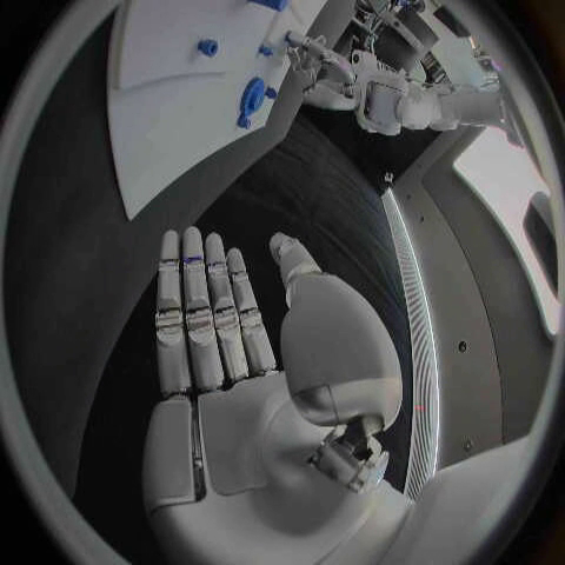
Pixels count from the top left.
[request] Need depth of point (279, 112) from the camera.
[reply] I'd estimate 0.395 m.
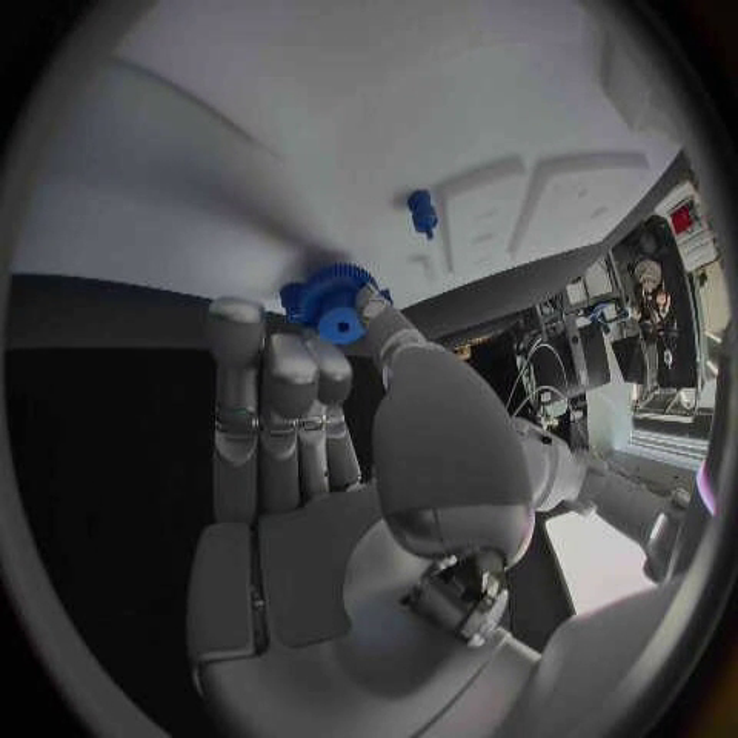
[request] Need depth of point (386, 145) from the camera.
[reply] I'd estimate 0.066 m.
